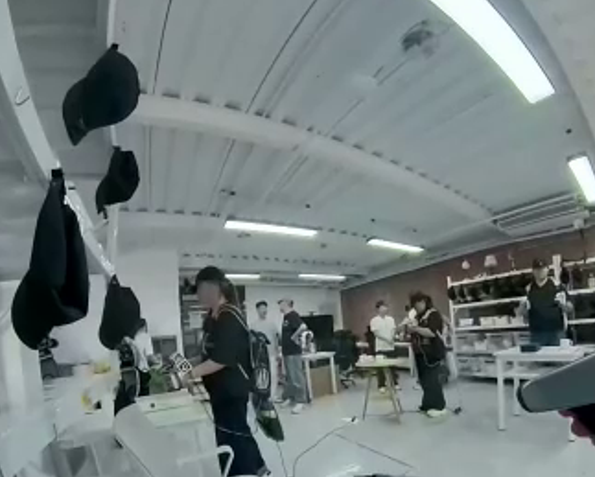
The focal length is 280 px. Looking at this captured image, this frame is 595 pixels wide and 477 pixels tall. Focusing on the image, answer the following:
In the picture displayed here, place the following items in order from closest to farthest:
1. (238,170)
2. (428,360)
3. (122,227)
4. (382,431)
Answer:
(382,431)
(428,360)
(238,170)
(122,227)

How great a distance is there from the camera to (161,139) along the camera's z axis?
8.427 feet

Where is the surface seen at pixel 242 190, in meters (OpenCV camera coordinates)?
(-0.653, -0.574, 3.485)

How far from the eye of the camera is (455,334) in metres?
3.910

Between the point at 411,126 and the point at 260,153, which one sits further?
the point at 260,153

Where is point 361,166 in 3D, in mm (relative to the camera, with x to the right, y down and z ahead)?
(605, -724, 2771)

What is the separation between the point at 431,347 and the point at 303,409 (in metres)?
2.006

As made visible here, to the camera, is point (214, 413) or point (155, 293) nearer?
point (214, 413)

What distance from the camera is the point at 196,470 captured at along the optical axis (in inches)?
39.07

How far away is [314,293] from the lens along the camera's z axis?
202.22 inches

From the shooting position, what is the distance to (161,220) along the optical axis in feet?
12.586

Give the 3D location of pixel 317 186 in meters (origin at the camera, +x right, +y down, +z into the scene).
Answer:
(0.228, -0.613, 3.413)

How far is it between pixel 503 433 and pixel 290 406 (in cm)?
287.5

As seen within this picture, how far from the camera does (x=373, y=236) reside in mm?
4226

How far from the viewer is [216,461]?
105.1 centimetres

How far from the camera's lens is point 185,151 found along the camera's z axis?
2.786 meters

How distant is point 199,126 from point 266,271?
326.2 cm

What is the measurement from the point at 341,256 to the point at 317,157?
264.0 cm

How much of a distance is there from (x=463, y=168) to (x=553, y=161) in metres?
1.023

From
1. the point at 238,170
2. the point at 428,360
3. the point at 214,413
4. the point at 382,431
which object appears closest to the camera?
the point at 214,413

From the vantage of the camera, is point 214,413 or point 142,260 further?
point 142,260

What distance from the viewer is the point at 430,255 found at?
469.9cm

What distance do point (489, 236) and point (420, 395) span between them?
2889mm
